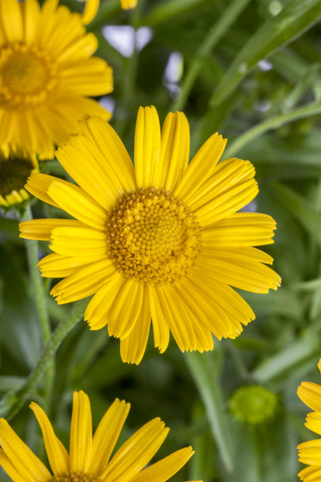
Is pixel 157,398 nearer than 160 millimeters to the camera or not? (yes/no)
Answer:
no
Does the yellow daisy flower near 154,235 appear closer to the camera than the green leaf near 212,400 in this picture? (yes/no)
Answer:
yes
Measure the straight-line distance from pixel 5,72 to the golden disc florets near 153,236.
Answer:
Estimated: 6.9 centimeters.
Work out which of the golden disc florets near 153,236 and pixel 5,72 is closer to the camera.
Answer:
The golden disc florets near 153,236, I think.
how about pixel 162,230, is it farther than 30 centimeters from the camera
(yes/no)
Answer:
no
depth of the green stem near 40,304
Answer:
The green stem near 40,304 sits about 16.0 centimeters away.
